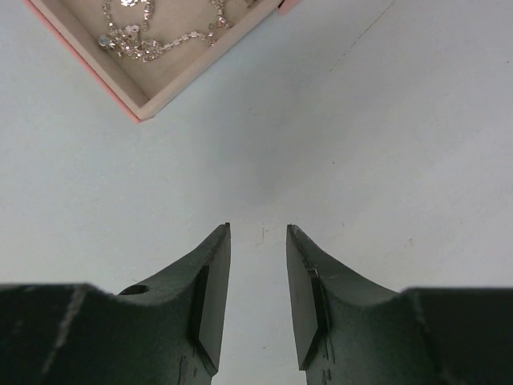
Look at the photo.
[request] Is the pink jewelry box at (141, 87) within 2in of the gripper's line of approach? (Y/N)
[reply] N.
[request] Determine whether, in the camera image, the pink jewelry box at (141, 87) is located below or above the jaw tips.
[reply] The pink jewelry box at (141, 87) appears above the jaw tips in the camera image.
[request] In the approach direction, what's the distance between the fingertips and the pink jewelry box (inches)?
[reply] It's 2.8in.
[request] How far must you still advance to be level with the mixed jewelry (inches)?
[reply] 3.2in.
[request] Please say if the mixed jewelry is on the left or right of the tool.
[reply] The answer is left.
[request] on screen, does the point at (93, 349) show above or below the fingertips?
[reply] The point at (93, 349) appears below the fingertips in the image.
